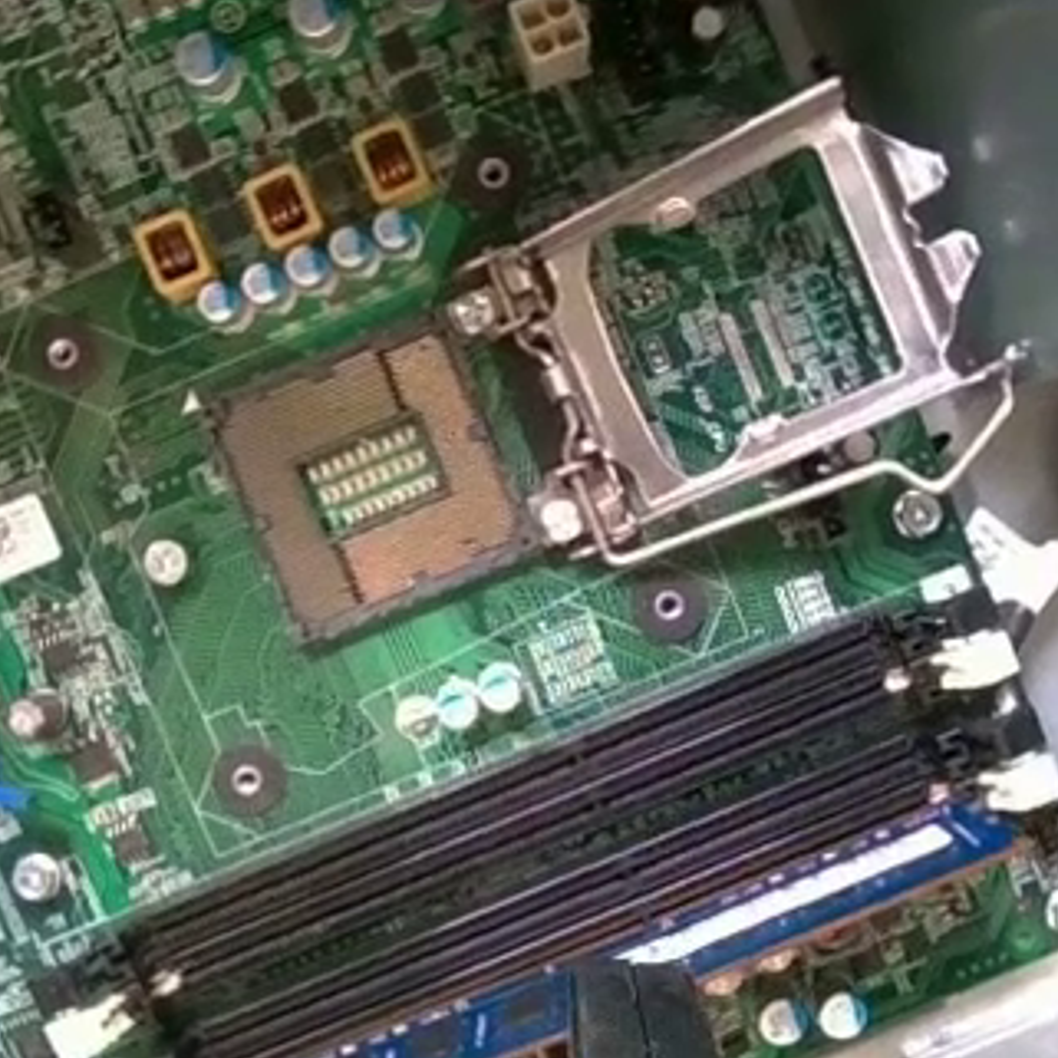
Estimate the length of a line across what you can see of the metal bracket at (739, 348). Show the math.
Physical span ~ 6.5 cm
Edge pixels: (567, 422), (977, 248)
Span in the image = sqrt((977 - 567)**2 + (422 - 248)**2) = 445 px
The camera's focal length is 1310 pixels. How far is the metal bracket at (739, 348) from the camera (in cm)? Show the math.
Distance from the camera = focal length * physical span / span in the image = 1310 * 6.5 / 445 = 19.1 cm
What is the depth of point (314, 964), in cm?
21.3
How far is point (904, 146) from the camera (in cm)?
18.2
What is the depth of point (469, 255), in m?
0.209
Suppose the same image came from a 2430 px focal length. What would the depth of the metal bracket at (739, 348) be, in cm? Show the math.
Distance from the camera = focal length * physical span / span in the image = 2430 * 6.5 / 445 = 35.5 cm
